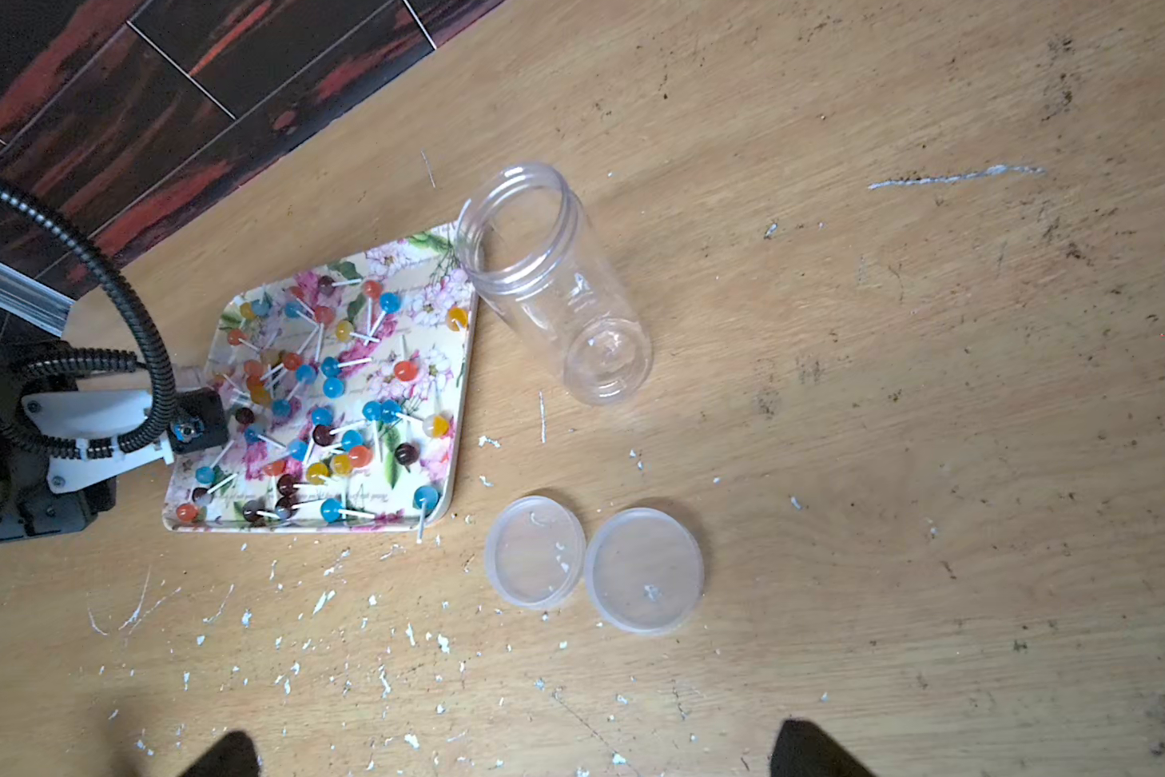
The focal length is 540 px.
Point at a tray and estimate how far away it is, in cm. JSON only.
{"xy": [451, 440], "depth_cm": 32.5}
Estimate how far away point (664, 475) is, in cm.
27.1
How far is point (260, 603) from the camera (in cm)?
38.3
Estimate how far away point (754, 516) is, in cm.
24.5
